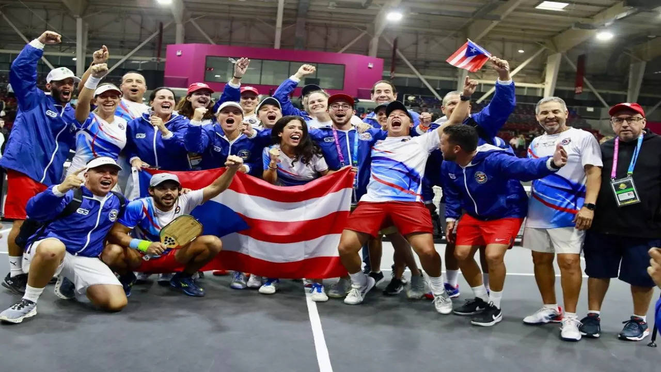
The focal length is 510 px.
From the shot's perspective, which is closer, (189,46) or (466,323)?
(466,323)

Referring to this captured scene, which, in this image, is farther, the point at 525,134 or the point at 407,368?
the point at 525,134

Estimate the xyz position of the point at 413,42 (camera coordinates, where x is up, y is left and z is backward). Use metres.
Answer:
(6.66, -3.85, -23.77)

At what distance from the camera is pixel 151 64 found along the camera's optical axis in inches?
893

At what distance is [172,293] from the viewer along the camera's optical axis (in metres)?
4.49

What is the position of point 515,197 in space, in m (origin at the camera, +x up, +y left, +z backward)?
(-0.10, -1.53, -4.23)

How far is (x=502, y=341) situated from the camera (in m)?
3.67

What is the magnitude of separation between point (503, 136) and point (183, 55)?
13.8m

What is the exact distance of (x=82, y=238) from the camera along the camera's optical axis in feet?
13.0

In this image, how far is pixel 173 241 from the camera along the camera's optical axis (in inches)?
162

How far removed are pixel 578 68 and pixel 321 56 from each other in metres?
11.6

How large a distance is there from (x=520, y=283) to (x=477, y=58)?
257 cm

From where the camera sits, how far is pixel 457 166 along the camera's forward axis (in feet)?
14.2

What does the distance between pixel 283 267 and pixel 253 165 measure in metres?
1.06

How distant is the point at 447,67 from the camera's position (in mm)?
23875

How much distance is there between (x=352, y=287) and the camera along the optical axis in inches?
179

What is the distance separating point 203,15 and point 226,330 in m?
20.9

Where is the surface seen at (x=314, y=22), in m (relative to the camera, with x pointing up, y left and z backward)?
(7.24, 0.70, -22.66)

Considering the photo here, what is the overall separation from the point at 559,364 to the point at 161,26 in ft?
72.8

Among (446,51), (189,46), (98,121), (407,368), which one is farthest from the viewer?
(446,51)

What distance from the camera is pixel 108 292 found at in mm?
3873

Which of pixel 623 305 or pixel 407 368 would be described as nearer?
pixel 407 368

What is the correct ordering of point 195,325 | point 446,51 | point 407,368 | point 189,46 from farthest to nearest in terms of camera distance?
point 446,51 > point 189,46 > point 195,325 > point 407,368
